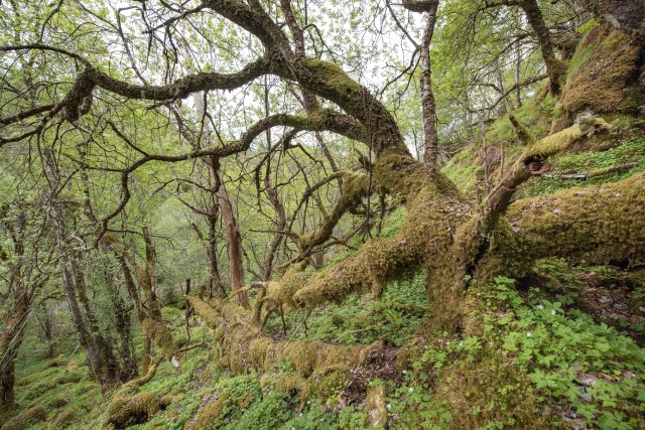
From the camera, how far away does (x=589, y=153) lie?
4.86 metres

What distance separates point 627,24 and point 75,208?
1347 centimetres

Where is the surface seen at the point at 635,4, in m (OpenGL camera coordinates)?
(4.44, 2.99, -3.90)

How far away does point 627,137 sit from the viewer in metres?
4.45

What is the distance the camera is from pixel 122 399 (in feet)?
17.1

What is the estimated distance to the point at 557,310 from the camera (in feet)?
6.55

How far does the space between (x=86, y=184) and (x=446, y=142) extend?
1607cm

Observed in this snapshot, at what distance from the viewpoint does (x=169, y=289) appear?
1948 cm

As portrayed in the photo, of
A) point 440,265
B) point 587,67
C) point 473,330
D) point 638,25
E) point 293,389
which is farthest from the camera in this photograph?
point 587,67

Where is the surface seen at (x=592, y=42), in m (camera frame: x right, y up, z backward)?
(5.57, 3.56, -5.68)

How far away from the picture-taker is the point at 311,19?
220 inches

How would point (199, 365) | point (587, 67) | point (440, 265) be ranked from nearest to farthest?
point (440, 265)
point (587, 67)
point (199, 365)

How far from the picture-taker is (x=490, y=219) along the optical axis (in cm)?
203

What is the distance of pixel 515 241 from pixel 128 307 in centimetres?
1093

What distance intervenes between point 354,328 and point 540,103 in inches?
310

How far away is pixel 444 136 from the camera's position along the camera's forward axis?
15000 millimetres

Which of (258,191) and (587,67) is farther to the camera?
(587,67)

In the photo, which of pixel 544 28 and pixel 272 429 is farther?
pixel 544 28

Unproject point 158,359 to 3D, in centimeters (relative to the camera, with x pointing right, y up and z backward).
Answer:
(-437, -384, -733)

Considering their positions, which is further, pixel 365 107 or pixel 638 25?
pixel 638 25

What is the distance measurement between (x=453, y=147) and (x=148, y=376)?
1651cm

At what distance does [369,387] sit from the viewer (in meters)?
2.51

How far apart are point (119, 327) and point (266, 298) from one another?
26.2ft
